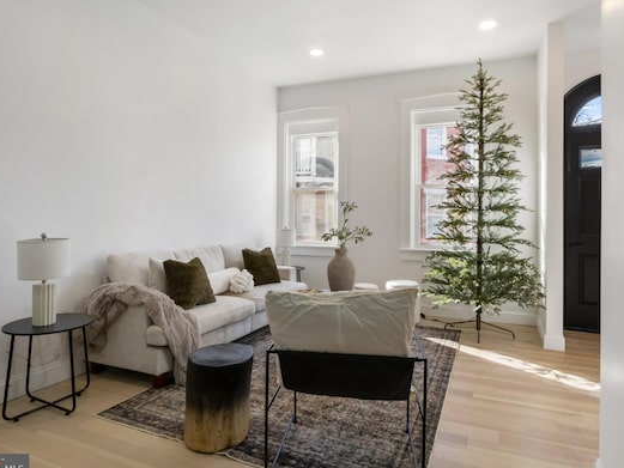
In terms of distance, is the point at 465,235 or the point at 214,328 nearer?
the point at 214,328

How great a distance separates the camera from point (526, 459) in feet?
6.48

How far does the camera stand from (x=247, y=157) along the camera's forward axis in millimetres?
5160

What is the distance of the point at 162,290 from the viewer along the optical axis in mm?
3423

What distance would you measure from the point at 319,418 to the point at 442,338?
6.76ft

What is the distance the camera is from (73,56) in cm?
303

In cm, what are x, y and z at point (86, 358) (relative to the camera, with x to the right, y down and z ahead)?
(-153, 85, 275)

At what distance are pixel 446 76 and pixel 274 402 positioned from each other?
4249 millimetres

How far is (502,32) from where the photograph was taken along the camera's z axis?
3.86 m

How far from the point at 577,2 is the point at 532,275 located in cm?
251

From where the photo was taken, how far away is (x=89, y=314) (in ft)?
9.77

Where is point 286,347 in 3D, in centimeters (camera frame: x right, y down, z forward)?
(-11, 52, 181)

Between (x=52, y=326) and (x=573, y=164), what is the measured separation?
201 inches

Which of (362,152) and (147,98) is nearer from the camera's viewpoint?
(147,98)

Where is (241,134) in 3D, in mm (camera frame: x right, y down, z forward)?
(-901, -1282, 5047)

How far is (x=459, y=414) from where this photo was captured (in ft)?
8.01

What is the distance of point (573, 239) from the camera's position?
4.32 meters

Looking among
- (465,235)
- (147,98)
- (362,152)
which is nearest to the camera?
(147,98)

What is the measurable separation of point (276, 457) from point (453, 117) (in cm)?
430

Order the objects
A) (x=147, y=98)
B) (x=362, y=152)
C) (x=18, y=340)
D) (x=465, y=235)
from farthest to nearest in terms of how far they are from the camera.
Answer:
(x=362, y=152) > (x=465, y=235) > (x=147, y=98) > (x=18, y=340)

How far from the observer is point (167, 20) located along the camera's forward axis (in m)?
3.81

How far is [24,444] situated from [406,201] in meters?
4.25

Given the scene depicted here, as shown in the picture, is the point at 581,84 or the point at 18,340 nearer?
the point at 18,340
